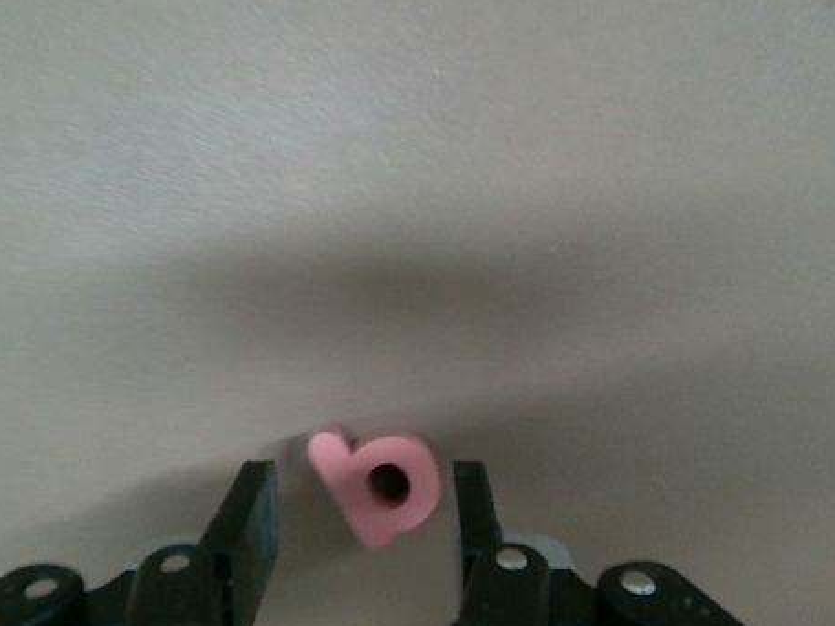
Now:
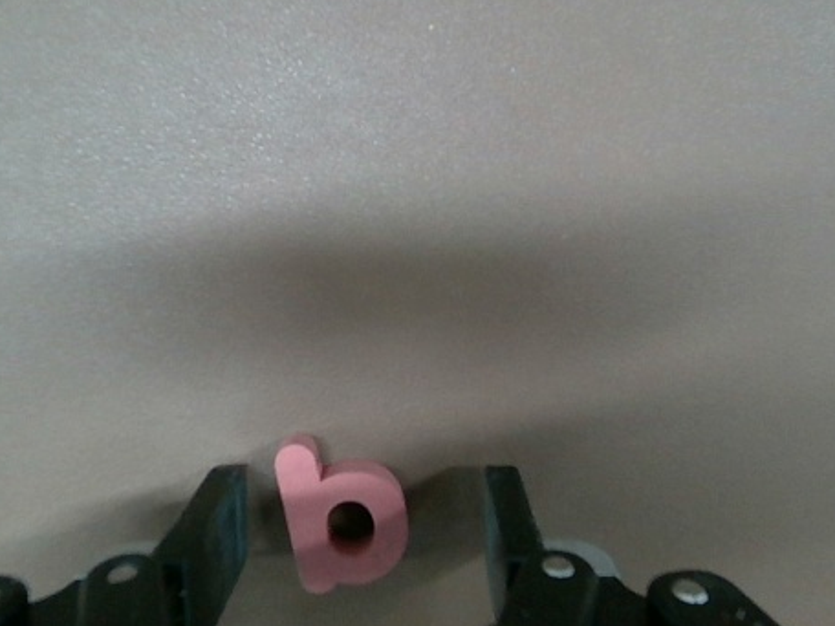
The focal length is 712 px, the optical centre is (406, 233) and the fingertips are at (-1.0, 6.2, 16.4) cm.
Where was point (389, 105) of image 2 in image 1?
[401, 138]
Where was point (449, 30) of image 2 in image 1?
[452, 73]
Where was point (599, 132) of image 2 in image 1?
[582, 158]
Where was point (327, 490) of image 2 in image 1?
[361, 459]
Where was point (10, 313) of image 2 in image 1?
[78, 322]
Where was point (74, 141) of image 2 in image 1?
[131, 173]
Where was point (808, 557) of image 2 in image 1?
[792, 513]
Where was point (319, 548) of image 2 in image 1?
[362, 506]
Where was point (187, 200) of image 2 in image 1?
[228, 222]
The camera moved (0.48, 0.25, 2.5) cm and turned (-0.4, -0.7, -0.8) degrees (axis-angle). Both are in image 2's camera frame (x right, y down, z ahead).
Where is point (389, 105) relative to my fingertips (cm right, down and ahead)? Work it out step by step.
Same point in image 1: (401, 138)
Lens distortion: small
With the camera's turn undone = (401, 138) rotated by (0.4, 0.7, 0.8) degrees = (411, 133)
Parallax in y = 133 - 105 = 28 px
Pixels from centre = 133 - 233 = -100 px
Depth = (focal length * move down - pixels from centre * move ahead) / parallax = (712 * 0.25 - (-100) * 2.5) / 28 = (178 - (-250)) / 28 = 428 / 28 = 15.3 cm
Right of the camera = (x - centre x) * depth / focal length = (389 - 406) * 15.3 / 712 = -0.4 cm
Down from the camera = (y - centre y) * depth / focal length = (105 - 233) * 15.3 / 712 = -2.8 cm
Offset = (right, down, depth) - fingertips = (-0.4, -2.8, 15.3) - (-1.0, 6.2, 16.4) = (0.6, -9.0, -1.1) cm
Between the fingers? no
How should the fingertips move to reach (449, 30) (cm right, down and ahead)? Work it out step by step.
Same point in image 1: (452, 73)
Lens distortion: small
With the camera's turn undone = (452, 73) rotated by (0.4, 0.7, 0.8) degrees = (463, 68)
Parallax in y = 68 - 30 = 38 px
Pixels from centre = 68 - 233 = -165 px
Depth = (focal length * move down - pixels from centre * move ahead) / parallax = (712 * 0.25 - (-165) * 2.5) / 38 = (178 - (-412.5)) / 38 = 590.5 / 38 = 15.5 cm
Right of the camera = (x - centre x) * depth / focal length = (449 - 406) * 15.5 / 712 = 0.9 cm
Down from the camera = (y - centre y) * depth / focal length = (30 - 233) * 15.5 / 712 = -4.4 cm
Offset = (right, down, depth) - fingertips = (0.9, -4.4, 15.5) - (-1.0, 6.2, 16.4) = (1.9, -10.6, -0.9) cm
Between the fingers? no
